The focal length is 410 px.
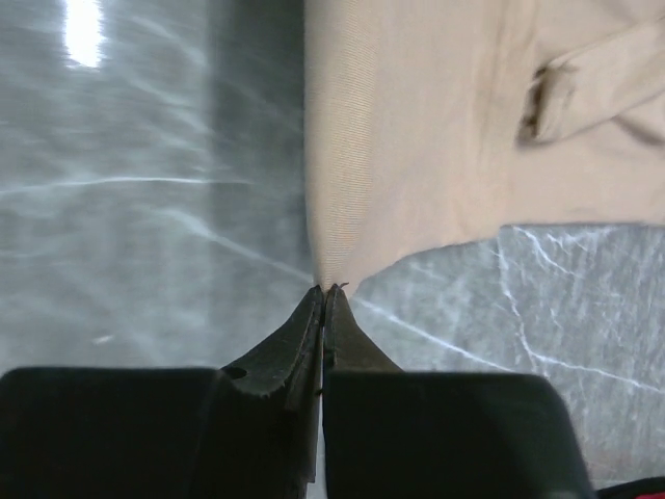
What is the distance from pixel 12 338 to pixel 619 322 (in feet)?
1.551

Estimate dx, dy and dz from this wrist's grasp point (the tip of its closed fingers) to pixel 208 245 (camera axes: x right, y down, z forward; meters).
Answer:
(-0.073, -0.019, 0.091)

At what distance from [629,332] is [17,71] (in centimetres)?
50.6

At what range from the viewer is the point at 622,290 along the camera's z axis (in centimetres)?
37.5

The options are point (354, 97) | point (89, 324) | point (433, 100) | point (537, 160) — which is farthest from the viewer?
point (537, 160)

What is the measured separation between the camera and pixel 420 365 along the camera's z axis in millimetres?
314

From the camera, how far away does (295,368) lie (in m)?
0.080

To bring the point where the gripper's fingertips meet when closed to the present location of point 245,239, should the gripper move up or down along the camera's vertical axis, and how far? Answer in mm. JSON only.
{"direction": "up", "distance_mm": 23}

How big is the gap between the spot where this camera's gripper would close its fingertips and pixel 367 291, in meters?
0.136

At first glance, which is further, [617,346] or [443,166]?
[617,346]

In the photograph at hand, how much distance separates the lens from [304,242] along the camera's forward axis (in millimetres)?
260

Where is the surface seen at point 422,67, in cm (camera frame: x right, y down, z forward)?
(4.8, -10.7, 24.1)

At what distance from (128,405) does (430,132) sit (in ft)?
0.820

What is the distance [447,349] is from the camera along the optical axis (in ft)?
1.048

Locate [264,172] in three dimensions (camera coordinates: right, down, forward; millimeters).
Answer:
(-45, -45, 242)

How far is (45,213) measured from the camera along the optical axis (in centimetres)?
20.9

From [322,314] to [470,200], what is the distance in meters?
0.200

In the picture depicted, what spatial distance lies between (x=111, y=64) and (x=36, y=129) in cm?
4.9

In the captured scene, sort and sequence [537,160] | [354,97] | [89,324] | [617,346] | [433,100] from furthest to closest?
1. [617,346]
2. [537,160]
3. [433,100]
4. [89,324]
5. [354,97]

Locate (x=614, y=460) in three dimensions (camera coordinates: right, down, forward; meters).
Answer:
(0.294, 0.228, 0.434)

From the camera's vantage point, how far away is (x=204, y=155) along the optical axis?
8.99 inches

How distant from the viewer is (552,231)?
1.078 feet

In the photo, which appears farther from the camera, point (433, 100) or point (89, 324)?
point (433, 100)

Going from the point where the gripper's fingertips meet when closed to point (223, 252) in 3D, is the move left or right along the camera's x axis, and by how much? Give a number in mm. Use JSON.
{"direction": "left", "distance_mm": 64}

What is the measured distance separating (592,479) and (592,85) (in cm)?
39.8

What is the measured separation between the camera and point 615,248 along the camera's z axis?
1.179 feet

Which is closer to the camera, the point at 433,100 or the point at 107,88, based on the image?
the point at 107,88
